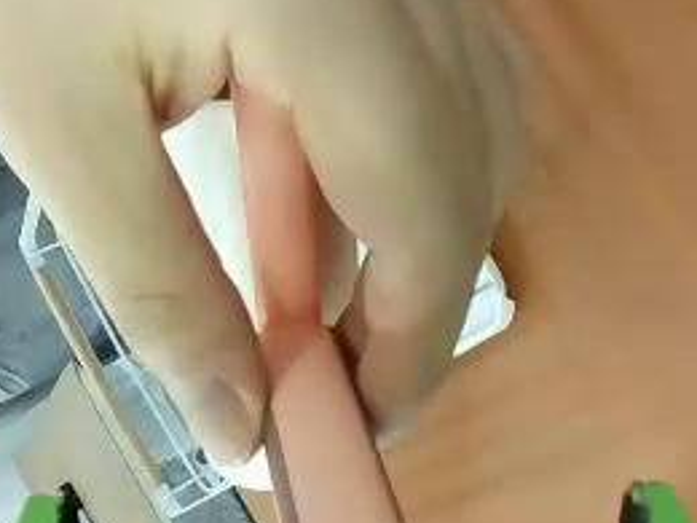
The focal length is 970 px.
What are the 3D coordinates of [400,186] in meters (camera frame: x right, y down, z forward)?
(0.010, -0.015, 0.191)

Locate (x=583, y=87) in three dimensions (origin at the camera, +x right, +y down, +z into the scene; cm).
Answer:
(12.8, -9.5, 51.6)

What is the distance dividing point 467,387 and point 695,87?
31.7 centimetres

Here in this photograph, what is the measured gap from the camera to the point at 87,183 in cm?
19.0

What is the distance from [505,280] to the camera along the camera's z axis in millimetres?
627

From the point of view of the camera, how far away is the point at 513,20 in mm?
536

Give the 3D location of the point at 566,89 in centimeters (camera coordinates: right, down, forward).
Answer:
(12.1, -9.5, 52.5)

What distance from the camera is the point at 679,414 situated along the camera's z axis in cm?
54.7

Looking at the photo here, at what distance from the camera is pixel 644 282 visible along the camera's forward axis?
533 mm

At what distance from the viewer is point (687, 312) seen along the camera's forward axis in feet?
1.689

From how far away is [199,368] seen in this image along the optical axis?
20.2 cm

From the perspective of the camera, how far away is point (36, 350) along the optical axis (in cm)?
300.9

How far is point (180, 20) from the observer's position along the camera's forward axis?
187mm
